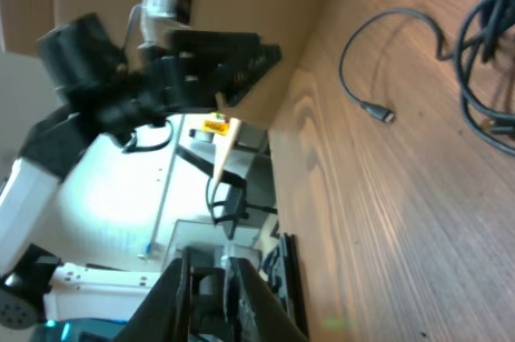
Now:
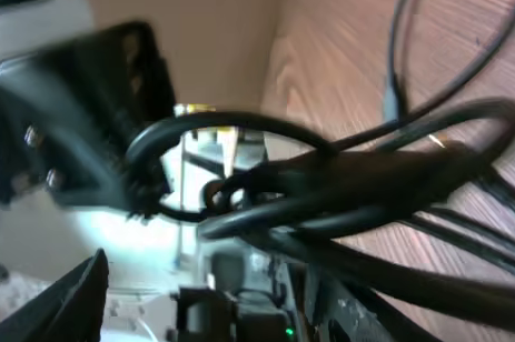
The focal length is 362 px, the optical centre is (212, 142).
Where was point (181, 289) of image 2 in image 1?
[201, 267]
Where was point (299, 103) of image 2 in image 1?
[314, 132]
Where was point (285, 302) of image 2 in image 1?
[278, 290]
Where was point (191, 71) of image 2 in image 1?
hidden
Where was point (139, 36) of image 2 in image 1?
moved
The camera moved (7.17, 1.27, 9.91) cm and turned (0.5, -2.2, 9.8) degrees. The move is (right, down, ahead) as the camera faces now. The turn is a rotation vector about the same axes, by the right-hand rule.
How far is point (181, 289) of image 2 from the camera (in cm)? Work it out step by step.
Same point in image 1: (201, 267)
Lens distortion: small
With the camera's turn undone = (201, 267) rotated by (-0.5, 2.2, -9.8) degrees = (237, 269)
Disparity in x = 237 − 181 = 56 px
Pixels from centre = 237 − 212 = 25 px
Depth = (focal length × move right − pixels from centre × move ahead) ÷ disparity = (362 × 7.17 − 25 × 9.91) ÷ 56 = (2595.54 − 247.75) ÷ 56 = 2347.79 ÷ 56 = 41.9 cm
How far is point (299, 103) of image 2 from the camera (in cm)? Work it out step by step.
Same point in image 1: (314, 132)
Lens distortion: small
With the camera's turn undone = (314, 132) rotated by (-0.5, 2.2, -9.8) degrees = (326, 116)
Disparity in x = 326 − 299 = 27 px
Pixels from centre = 326 − 212 = 114 px
Depth = (focal length × move right − pixels from centre × move ahead) ÷ disparity = (362 × 7.17 − 114 × 9.91) ÷ 27 = (2595.54 − 1129.74) ÷ 27 = 1465.8 ÷ 27 = 54.3 cm
